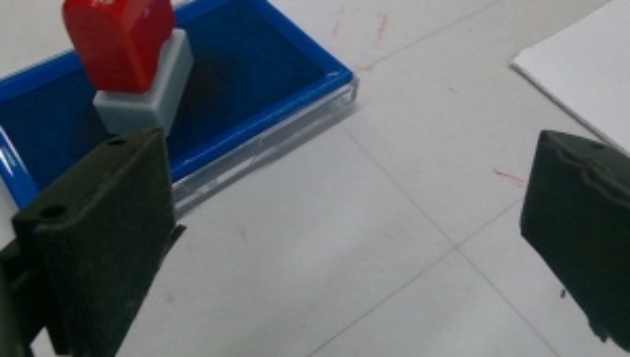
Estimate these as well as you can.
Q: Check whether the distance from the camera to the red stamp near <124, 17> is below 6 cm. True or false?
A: false
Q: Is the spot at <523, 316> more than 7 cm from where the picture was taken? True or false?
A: true
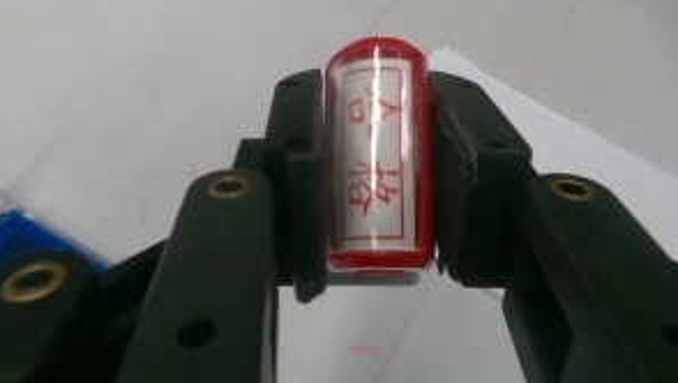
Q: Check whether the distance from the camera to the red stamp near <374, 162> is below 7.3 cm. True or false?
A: false
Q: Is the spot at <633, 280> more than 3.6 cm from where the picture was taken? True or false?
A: true
